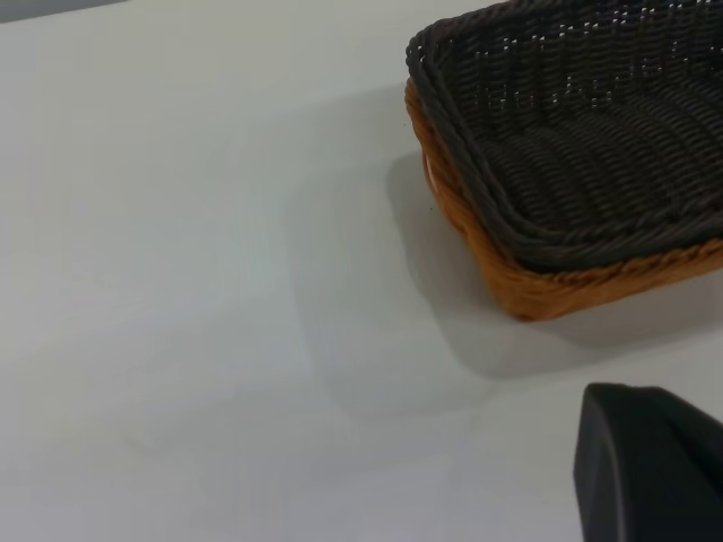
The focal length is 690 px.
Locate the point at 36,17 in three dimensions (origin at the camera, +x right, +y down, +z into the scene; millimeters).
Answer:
(-297, -234, 623)

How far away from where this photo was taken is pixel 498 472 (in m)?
0.401

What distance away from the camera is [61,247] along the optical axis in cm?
48.3

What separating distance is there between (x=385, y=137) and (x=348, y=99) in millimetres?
51

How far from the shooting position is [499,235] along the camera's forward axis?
1.243ft

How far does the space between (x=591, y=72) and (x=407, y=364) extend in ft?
0.876

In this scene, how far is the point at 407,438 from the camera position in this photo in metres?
0.410

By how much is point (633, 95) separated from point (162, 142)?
14.31 inches

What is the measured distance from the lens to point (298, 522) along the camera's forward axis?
1.255ft

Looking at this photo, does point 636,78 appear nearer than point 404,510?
No

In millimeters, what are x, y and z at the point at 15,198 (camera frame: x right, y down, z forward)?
(-256, -59, 506)

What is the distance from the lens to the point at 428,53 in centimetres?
45.4

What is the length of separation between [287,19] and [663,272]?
0.402m

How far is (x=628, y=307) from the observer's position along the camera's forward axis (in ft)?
1.522

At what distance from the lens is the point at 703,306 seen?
46.6 cm

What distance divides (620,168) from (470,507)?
0.855ft

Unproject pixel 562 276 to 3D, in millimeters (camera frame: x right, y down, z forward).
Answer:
(109, -2, 393)

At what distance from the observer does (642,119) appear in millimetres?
520

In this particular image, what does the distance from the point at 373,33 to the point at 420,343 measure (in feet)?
1.026
